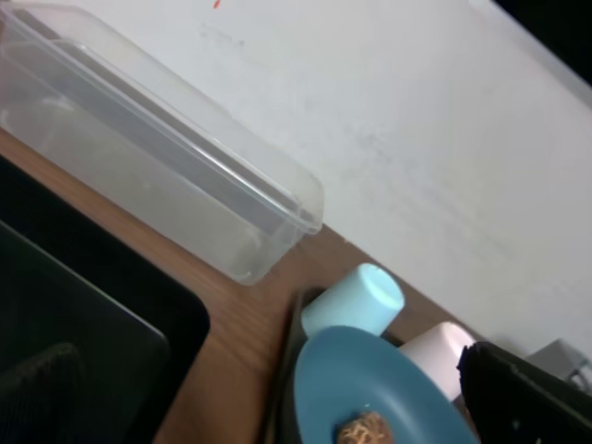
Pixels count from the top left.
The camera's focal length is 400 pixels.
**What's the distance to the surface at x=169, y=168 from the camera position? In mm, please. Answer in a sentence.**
The surface at x=169, y=168 has a depth from the camera of 332 mm.

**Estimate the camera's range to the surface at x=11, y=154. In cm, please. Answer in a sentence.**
The camera sees the surface at x=11, y=154 at a depth of 32.5 cm.

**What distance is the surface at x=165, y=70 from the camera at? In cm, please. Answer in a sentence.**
The surface at x=165, y=70 has a depth from the camera of 41.8 cm.

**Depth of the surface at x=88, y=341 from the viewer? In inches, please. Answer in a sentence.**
Relative to the camera, the surface at x=88, y=341 sits at a depth of 9.7 in.

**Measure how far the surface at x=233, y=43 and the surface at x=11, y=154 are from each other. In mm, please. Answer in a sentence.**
The surface at x=11, y=154 lies at a distance from the surface at x=233, y=43 of about 320 mm.

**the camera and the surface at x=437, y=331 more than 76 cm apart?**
Nope.

